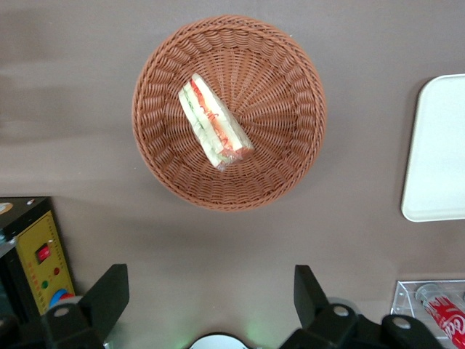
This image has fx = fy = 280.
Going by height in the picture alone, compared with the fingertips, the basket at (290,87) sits higher.
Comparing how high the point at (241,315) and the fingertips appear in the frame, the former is lower.
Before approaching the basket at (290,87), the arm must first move 10.3 centimetres to the right and 14.7 centimetres up.
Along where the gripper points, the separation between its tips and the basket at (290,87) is 30.9 centimetres.
